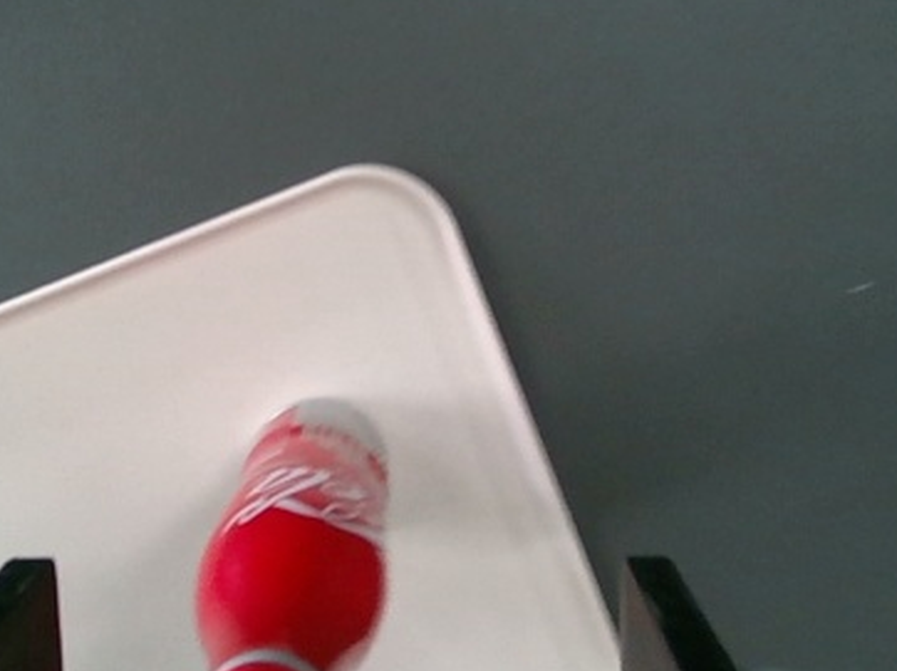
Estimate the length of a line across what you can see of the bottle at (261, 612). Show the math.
True size ≈ 4.6 cm
Edges: (196, 590), (364, 648)
Apparent size = √((364 - 196)² + (648 - 590)²) = 178 px
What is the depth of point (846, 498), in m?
0.373
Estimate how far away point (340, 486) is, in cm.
27.5
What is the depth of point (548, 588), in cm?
37.2
